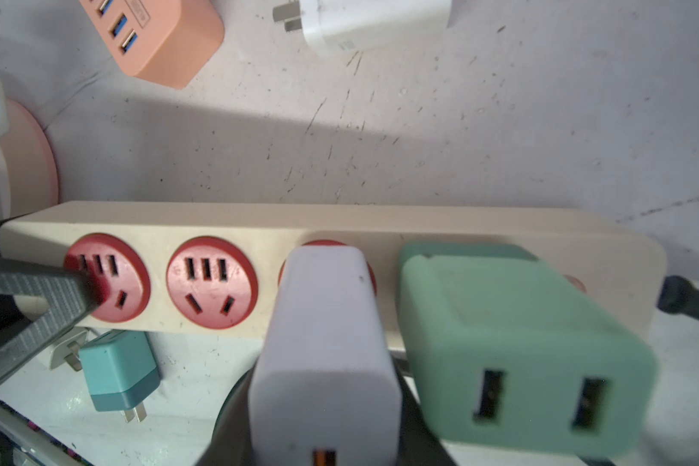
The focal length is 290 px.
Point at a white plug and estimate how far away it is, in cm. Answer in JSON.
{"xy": [325, 392], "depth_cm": 5.7}
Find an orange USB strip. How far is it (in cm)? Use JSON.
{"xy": [145, 2], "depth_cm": 13.7}
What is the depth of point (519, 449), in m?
0.063
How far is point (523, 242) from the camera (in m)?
0.098
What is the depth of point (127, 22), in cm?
14.2
